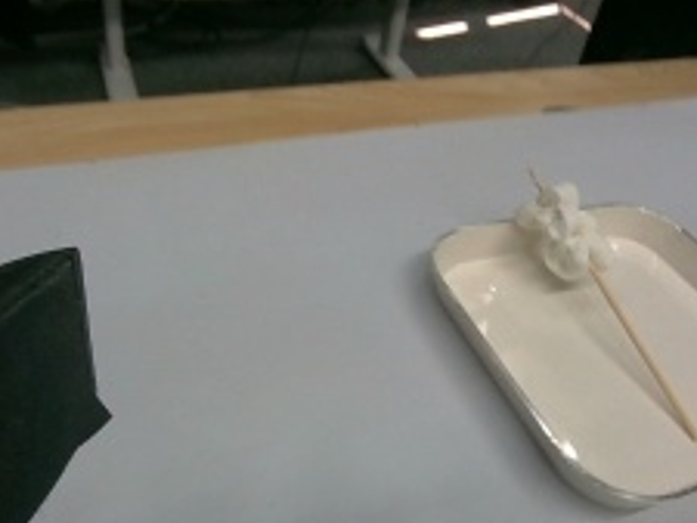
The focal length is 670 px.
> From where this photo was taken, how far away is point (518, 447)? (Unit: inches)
10 in
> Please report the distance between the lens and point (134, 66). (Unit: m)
1.73 m
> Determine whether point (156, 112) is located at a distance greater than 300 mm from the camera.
Yes
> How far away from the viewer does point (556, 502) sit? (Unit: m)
0.24 m
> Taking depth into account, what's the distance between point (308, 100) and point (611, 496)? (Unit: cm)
34 cm
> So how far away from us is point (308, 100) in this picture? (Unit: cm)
48 cm
